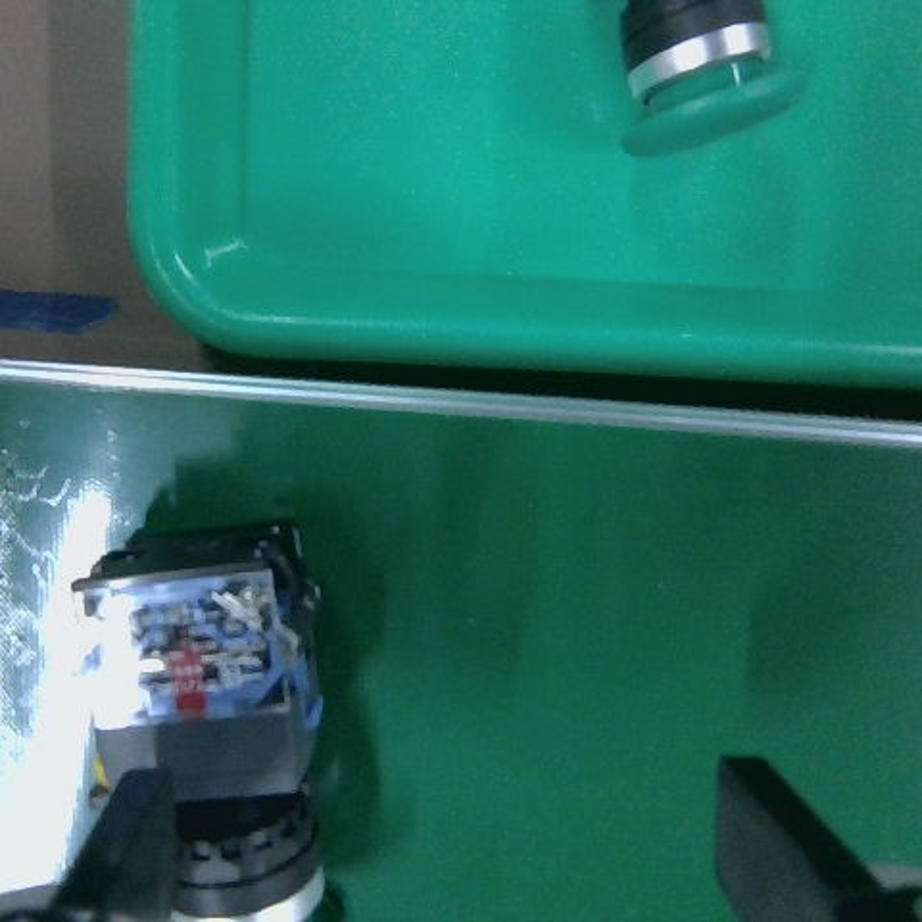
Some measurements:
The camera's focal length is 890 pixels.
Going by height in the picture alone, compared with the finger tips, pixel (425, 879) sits lower.
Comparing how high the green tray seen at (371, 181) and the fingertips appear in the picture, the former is higher.
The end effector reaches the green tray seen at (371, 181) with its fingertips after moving 1 centimeter left, 12 centimeters up and 7 centimeters forward.
